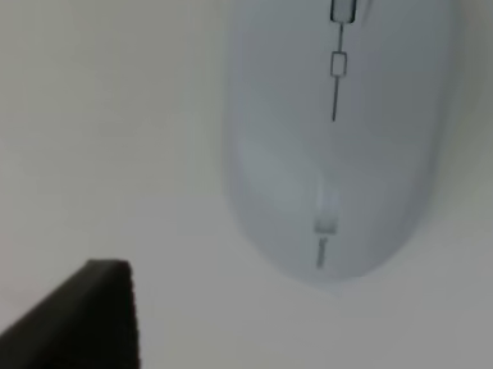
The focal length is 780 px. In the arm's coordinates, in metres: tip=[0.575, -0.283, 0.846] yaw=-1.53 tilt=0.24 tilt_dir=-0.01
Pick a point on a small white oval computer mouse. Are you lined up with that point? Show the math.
Small white oval computer mouse: at (338, 92)
Going straight down, the gripper lands at: (335, 140)
Error right in the image ≈ 0.002 m
Error up in the image ≈ 0.014 m
Image right, in the arm's axes = (cos(yaw), sin(yaw)) = (cos(-1.53), sin(-1.53)) = (0.041, -0.999)
Image up, in the arm's axes = (-sin(yaw), cos(yaw)) = (0.999, 0.041)
Move = error right × image right + error up × image up = 0.002 × (0.041, -0.999) + 0.014 × (0.999, 0.041) = (0.014, -0.001) m
New position = tip + move = (0.575, -0.283) + (0.014, -0.001) = (0.589, -0.284) m
Distance to move = √(0.014² + (-0.001)²) = 0.014 m
Lined up (within 0.02 m)? 0.014 < 0.02, so yes
